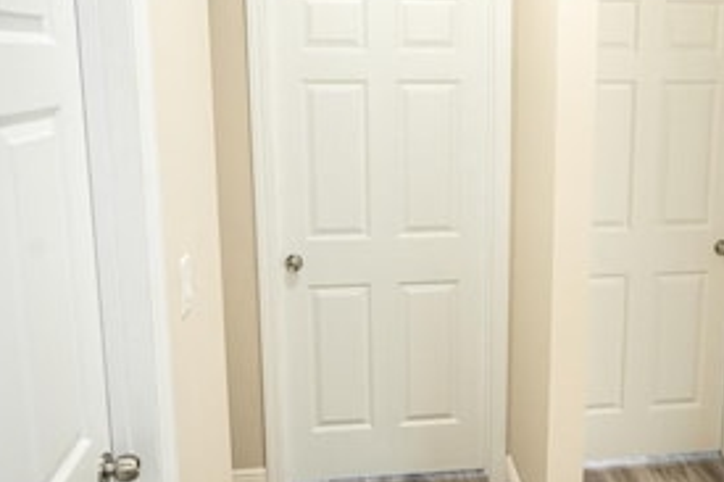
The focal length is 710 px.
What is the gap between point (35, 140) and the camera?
1.13 meters

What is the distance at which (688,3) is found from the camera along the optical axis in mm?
2463

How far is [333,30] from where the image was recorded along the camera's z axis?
8.32 ft

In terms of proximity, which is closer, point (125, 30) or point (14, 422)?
point (14, 422)

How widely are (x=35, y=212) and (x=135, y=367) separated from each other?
0.41 m

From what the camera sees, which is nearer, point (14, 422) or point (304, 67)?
point (14, 422)

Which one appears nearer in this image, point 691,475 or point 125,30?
point 125,30

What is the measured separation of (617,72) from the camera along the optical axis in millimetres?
2553

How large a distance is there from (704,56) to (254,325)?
1988mm

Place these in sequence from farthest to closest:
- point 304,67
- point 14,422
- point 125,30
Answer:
1. point 304,67
2. point 125,30
3. point 14,422

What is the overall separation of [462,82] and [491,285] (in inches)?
30.5

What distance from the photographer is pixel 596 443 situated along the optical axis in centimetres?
290

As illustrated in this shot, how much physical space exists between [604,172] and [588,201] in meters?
0.71

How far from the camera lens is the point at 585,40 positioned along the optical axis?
73.9 inches

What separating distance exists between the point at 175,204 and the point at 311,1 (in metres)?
1.22

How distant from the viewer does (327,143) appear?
263cm

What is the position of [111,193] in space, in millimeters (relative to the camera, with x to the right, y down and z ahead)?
(-428, -91, 1347)

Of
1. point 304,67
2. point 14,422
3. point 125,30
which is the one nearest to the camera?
point 14,422

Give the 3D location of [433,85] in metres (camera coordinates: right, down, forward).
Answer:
(0.28, -0.57, 2.55)

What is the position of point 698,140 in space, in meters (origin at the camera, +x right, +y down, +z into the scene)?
(1.34, -0.39, 2.59)

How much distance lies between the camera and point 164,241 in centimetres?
145

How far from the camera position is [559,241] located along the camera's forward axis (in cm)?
203

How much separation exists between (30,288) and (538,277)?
5.05ft
